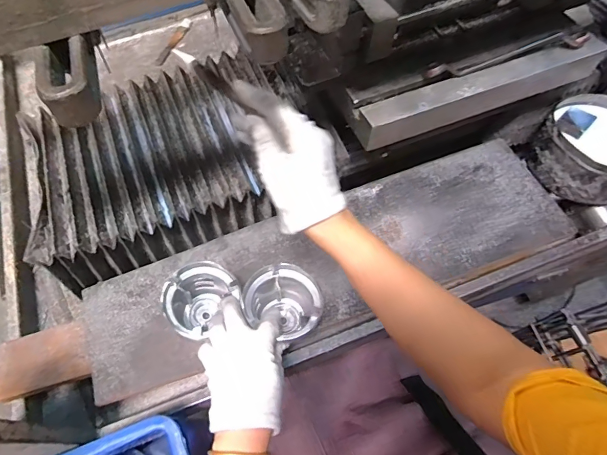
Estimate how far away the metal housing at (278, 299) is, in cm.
49.9
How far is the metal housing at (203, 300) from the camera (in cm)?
50.4
